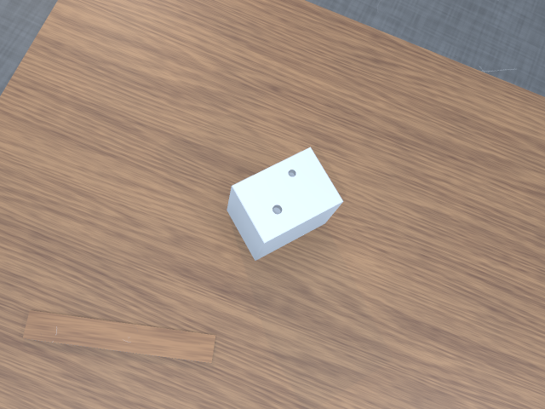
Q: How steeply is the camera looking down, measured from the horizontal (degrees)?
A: 72
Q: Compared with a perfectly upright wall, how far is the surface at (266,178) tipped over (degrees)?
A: 90
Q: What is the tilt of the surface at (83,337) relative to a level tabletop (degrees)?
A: 0
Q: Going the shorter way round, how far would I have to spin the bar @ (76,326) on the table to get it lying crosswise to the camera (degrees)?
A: 7
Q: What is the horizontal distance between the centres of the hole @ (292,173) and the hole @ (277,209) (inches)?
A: 1
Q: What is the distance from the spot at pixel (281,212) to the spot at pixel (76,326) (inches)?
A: 7
